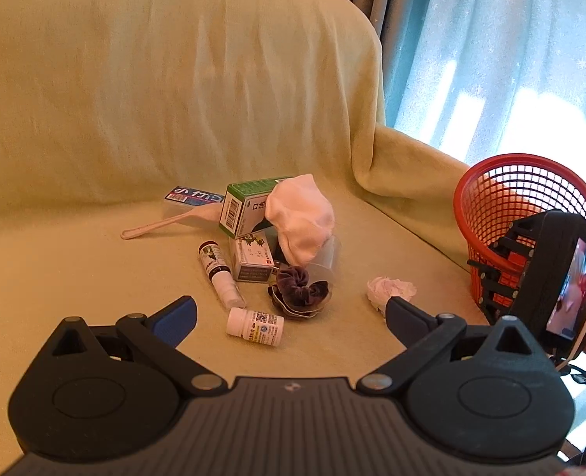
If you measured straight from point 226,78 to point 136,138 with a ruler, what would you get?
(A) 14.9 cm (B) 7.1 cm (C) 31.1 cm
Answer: (A) 14.9 cm
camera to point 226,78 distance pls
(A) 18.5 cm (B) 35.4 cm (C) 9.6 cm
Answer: (B) 35.4 cm
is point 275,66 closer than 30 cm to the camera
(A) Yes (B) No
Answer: (B) No
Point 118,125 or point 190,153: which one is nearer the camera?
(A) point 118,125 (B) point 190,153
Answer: (A) point 118,125
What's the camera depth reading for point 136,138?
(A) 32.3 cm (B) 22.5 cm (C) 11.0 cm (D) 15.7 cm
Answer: (A) 32.3 cm
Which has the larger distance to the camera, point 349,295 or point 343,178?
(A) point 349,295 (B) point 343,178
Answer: (B) point 343,178
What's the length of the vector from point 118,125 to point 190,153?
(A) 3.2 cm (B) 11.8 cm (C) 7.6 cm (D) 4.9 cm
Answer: (B) 11.8 cm
